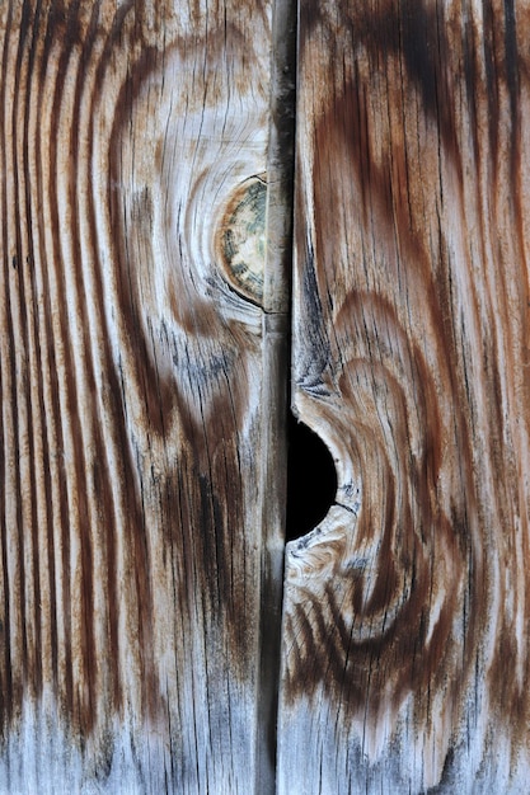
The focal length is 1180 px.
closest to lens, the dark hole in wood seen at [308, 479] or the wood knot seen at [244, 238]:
the wood knot
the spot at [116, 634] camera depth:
282 millimeters
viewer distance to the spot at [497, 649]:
277 millimeters
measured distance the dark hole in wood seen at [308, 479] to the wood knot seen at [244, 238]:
76 millimeters
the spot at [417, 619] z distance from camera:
277 millimeters
